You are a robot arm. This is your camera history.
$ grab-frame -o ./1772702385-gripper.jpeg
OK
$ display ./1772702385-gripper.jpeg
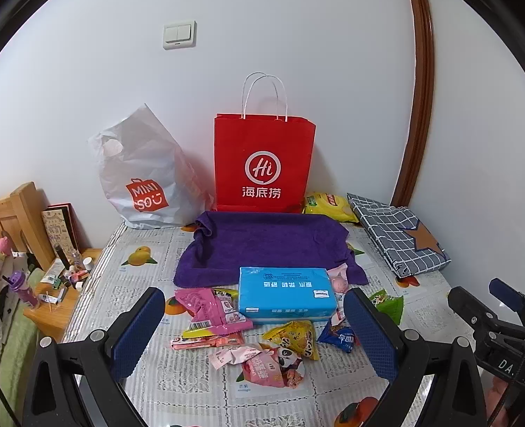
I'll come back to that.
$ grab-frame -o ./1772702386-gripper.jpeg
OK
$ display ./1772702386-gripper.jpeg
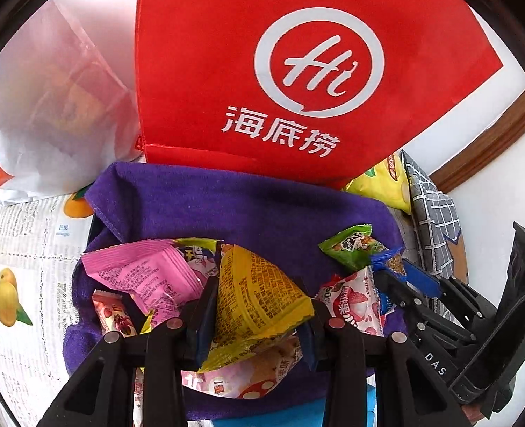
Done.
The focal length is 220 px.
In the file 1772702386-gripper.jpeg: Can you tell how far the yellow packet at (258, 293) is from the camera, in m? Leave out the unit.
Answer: 0.086
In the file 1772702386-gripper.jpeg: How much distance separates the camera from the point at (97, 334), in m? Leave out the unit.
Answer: 0.098
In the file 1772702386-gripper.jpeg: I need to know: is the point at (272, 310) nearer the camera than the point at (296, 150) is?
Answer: yes
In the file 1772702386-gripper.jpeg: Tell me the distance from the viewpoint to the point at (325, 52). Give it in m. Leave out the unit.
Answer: 0.096
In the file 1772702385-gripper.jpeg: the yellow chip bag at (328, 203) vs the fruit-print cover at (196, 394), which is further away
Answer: yellow chip bag
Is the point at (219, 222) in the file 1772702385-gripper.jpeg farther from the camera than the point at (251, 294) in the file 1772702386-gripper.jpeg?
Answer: yes
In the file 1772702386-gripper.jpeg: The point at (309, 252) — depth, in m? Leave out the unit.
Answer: 0.224
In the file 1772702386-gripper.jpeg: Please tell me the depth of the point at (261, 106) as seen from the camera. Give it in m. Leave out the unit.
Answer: 0.136
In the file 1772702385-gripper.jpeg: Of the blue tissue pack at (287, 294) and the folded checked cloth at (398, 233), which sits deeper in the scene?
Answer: folded checked cloth
